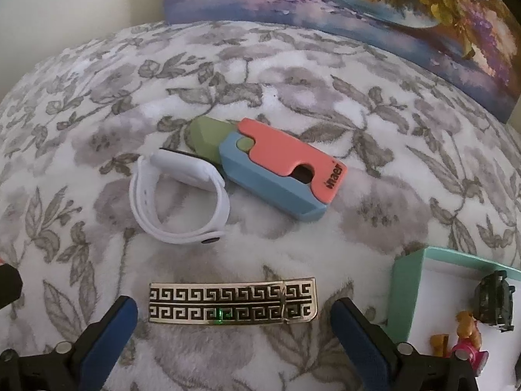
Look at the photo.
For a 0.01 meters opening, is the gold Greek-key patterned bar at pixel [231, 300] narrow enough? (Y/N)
N

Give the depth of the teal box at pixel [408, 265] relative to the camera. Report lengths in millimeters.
Looks like 94 millimeters.

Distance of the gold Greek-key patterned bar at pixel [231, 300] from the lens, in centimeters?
11.0 centimeters.

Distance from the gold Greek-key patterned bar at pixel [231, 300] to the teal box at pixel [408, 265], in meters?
Around 0.092 meters, point to point.

